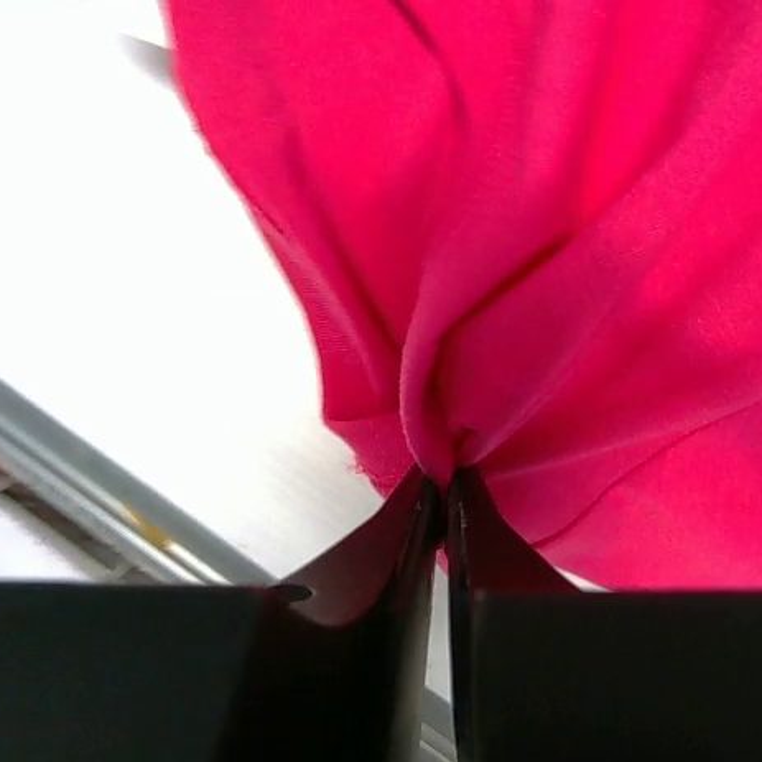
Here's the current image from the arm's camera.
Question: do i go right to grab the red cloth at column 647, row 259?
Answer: yes

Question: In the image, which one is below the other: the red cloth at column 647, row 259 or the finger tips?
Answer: the finger tips

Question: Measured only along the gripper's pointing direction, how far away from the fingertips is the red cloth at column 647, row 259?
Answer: 3.2 centimetres

